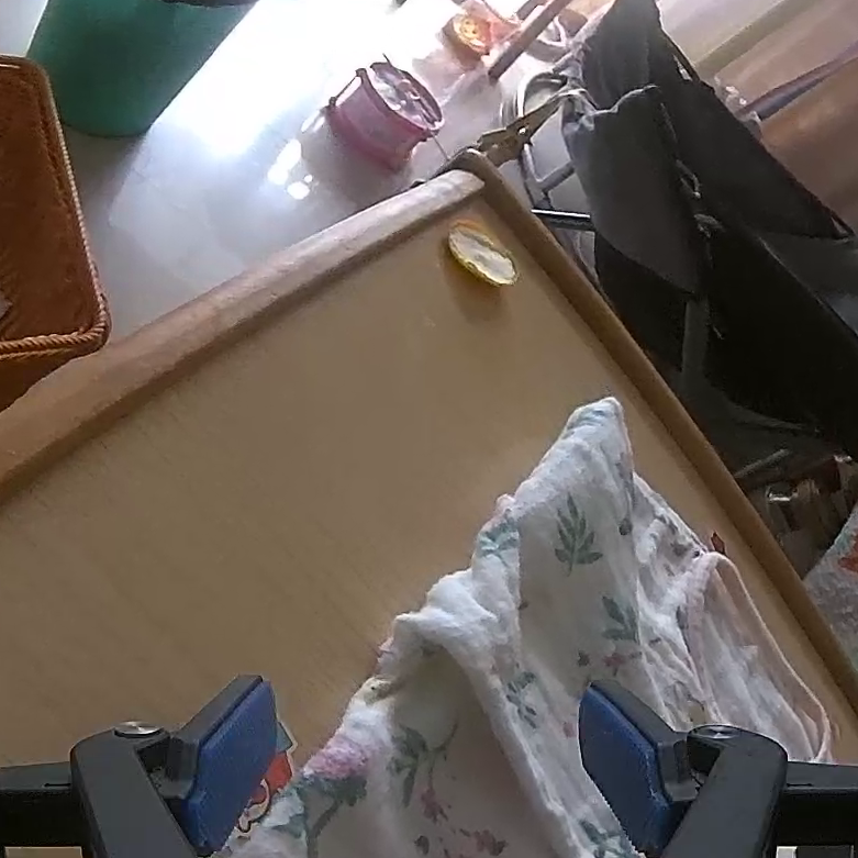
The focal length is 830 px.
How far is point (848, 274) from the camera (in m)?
1.076
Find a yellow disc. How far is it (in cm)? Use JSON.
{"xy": [480, 253], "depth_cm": 33.1}
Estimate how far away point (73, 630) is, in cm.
15.7
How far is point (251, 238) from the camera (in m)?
0.936
